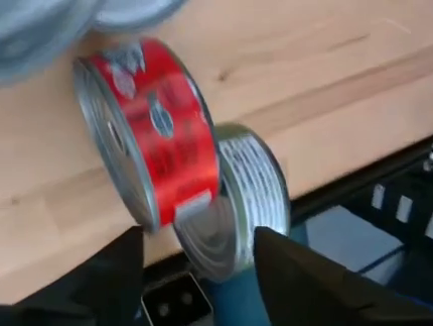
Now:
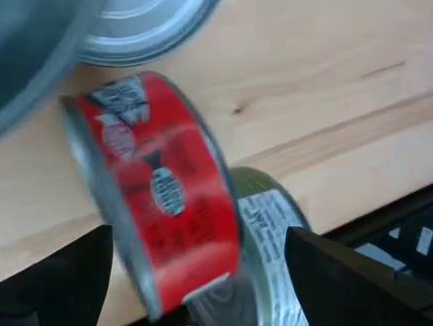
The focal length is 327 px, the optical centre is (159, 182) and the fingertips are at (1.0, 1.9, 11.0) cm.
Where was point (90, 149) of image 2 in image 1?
[101, 96]
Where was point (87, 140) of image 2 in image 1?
[99, 89]
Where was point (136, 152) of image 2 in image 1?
[137, 93]
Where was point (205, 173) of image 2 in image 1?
[190, 108]
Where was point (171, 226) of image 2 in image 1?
[166, 146]
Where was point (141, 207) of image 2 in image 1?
[142, 132]
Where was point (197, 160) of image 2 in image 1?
[184, 99]
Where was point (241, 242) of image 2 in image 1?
[219, 167]
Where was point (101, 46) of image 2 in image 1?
[108, 17]
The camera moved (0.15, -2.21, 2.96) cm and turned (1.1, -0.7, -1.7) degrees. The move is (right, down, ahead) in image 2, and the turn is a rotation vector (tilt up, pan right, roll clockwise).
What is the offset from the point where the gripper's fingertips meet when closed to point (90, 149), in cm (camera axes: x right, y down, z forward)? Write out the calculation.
Match in image 1: (101, 96)
Lens distortion: small
With the camera's turn undone = (101, 96) rotated by (-1.1, 0.7, 1.7) degrees = (108, 101)
Parallax in y = 101 − 149 = -48 px
Pixels from centre = 101 − 182 = -81 px
Depth = (focal length × move down − pixels from centre × move ahead) ÷ parallax = (327 × (-2.21) − (-81) × 2.96) ÷ (-48) = (-722.67 − (-239.76)) ÷ (-48) = -482.91 ÷ (-48) = 10.1 cm
Right of the camera = (x − centre x) × depth ÷ focal length = (90 − 159) × 10.1 ÷ 327 = -2.1 cm
Down from the camera = (y − centre y) × depth ÷ focal length = (149 − 182) × 10.1 ÷ 327 = -1.0 cm
From the fingertips = (right, down, depth) − fingertips = (-2.1, -1.0, 10.1) − (1.0, 1.9, 11.0) = (-3.1, -2.9, -0.9) cm
Between the fingers? no
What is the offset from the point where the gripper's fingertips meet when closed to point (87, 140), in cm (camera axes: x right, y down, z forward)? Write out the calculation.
Match in image 1: (99, 89)
Lens distortion: small
With the camera's turn undone = (99, 89) rotated by (-1.1, 0.7, 1.7) degrees = (106, 94)
Parallax in y = 94 − 140 = -46 px
Pixels from centre = 94 − 182 = -88 px
Depth = (focal length × move down − pixels from centre × move ahead) ÷ parallax = (327 × (-2.21) − (-88) × 2.96) ÷ (-46) = (-722.67 − (-260.48)) ÷ (-46) = -462.19 ÷ (-46) = 10.0 cm
Right of the camera = (x − centre x) × depth ÷ focal length = (87 − 159) × 10.0 ÷ 327 = -2.2 cm
Down from the camera = (y − centre y) × depth ÷ focal length = (140 − 182) × 10.0 ÷ 327 = -1.3 cm
From the fingertips = (right, down, depth) − fingertips = (-2.2, -1.3, 10.0) − (1.0, 1.9, 11.0) = (-3.2, -3.2, -1.0) cm
Between the fingers? no
